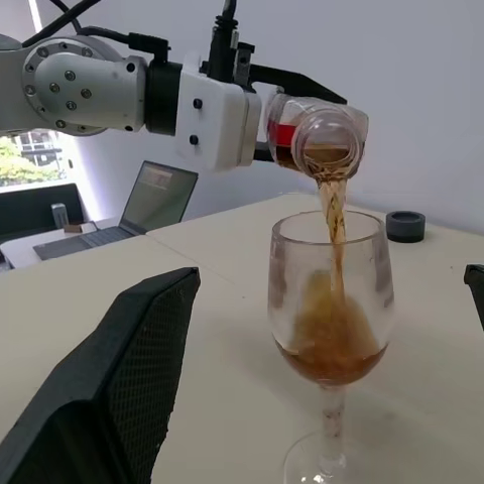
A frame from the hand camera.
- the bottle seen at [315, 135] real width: 41 mm
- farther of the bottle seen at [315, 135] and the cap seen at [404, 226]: the cap
